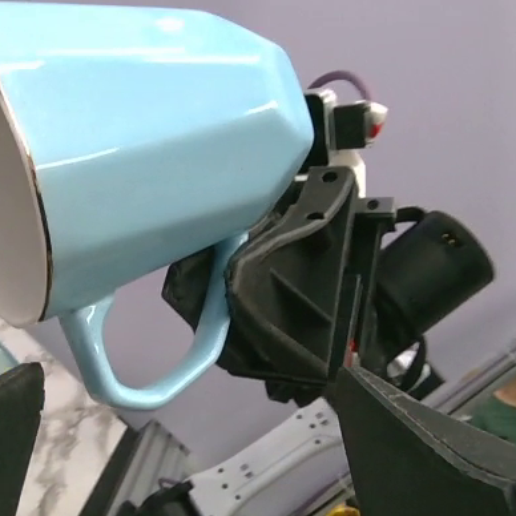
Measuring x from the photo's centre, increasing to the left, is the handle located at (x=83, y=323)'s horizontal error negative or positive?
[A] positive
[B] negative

[A]

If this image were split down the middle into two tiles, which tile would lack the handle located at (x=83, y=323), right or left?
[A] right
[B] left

[A]

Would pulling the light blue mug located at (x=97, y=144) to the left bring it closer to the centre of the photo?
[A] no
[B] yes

[A]

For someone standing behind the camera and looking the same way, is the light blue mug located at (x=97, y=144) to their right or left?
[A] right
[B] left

[B]

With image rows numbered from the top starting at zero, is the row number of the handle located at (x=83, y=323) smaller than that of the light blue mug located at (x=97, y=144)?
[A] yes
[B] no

[B]

